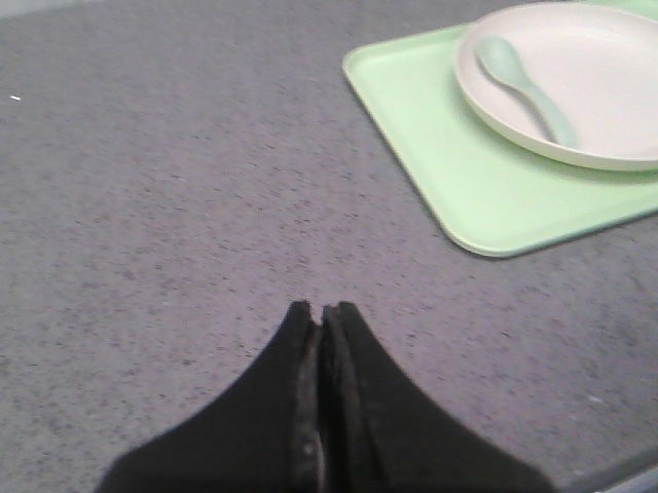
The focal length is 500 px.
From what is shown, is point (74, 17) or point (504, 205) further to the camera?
point (74, 17)

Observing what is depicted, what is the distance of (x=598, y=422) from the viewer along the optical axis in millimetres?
268

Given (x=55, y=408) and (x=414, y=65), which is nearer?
(x=55, y=408)

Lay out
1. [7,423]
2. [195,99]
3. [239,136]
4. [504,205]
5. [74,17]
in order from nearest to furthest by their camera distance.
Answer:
1. [7,423]
2. [504,205]
3. [239,136]
4. [195,99]
5. [74,17]

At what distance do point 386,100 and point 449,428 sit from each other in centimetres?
41.8

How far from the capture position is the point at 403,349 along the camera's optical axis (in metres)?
0.301

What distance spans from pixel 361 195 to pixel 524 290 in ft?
0.442

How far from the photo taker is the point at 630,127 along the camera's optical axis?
41.7cm

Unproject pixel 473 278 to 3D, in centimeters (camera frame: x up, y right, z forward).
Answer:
(-3.6, 9.4, 33.2)

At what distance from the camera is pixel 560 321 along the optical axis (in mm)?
308

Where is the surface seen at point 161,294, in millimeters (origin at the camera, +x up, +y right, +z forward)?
(-47, -111, 334)

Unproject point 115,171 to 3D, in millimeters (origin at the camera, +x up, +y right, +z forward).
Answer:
(43, -176, 417)

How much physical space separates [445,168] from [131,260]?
245 millimetres

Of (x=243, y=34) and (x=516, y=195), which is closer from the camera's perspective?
(x=516, y=195)

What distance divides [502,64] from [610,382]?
298 millimetres

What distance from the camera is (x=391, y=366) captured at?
0.090 m

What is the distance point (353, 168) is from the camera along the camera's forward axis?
40.7 centimetres

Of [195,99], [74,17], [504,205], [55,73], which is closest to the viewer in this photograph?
[504,205]

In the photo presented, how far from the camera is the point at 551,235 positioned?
34.4 centimetres

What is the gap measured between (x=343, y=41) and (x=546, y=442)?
42.2 centimetres

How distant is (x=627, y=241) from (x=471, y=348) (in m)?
0.142

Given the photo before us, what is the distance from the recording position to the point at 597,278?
32.8cm

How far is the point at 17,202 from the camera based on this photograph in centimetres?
39.8
